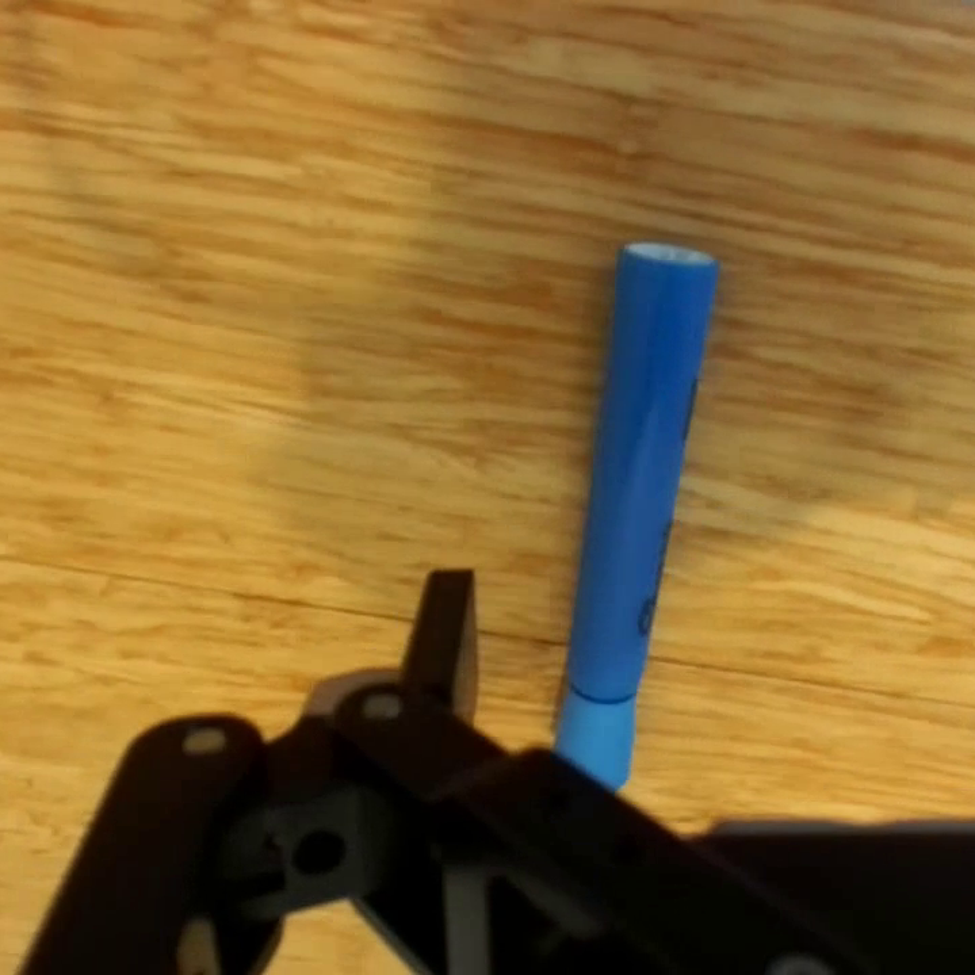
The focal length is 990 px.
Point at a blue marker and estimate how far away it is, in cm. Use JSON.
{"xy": [666, 275], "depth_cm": 16.5}
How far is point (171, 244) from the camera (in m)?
0.184
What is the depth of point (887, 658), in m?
0.218
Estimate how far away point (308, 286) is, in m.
0.186
